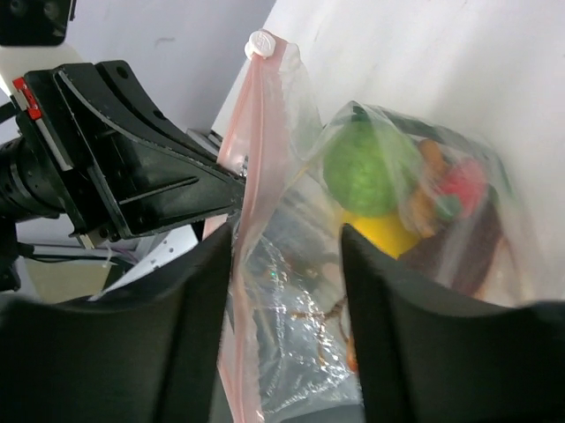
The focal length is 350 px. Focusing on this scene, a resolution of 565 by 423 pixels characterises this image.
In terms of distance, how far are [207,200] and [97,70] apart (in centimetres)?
10.3

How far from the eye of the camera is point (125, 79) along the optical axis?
0.213 meters

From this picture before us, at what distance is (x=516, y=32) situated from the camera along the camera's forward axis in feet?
1.185

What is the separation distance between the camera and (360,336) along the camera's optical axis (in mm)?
113

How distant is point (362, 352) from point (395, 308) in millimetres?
39

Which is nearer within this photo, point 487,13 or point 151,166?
point 151,166

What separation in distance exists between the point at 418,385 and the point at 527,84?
1.290 feet

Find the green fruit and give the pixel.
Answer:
(371,168)

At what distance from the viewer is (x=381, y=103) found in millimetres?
441

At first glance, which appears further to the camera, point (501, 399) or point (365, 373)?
point (365, 373)

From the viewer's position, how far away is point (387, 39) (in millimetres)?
450

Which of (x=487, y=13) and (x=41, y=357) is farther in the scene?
(x=487, y=13)

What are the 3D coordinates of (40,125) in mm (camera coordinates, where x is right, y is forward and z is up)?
(-130, 180, 47)

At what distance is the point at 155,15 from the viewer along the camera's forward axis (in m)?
0.563

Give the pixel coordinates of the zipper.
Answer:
(252,132)

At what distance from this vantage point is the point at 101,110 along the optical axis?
7.11 inches

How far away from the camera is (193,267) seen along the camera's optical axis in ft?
0.341

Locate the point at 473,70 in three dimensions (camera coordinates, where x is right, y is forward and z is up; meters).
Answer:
(0.207, 0.378, 0.159)

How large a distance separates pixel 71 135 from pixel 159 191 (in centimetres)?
5.4
